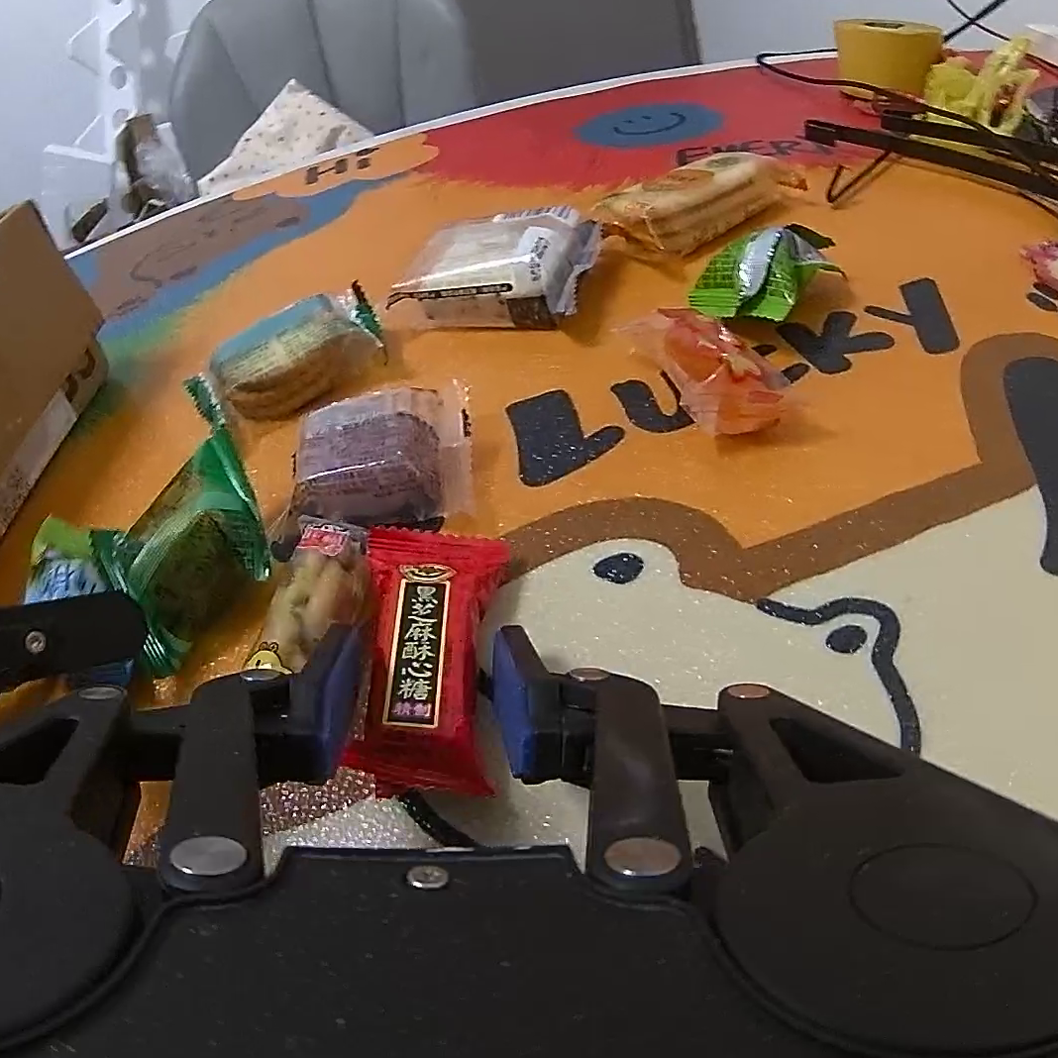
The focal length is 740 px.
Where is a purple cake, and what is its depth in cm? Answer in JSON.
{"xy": [376, 456], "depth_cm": 21.0}
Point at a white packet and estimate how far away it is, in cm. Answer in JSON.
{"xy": [495, 272], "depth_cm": 26.9}
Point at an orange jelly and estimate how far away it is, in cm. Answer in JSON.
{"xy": [723, 376], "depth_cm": 19.3}
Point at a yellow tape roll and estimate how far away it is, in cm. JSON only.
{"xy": [887, 45], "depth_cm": 35.5}
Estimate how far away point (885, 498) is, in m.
0.175
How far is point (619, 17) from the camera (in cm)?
169.8
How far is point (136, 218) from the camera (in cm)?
173.7
